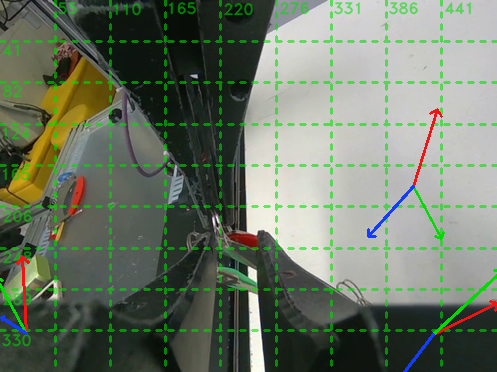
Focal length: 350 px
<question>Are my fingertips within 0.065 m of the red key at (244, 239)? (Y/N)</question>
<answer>Y.</answer>
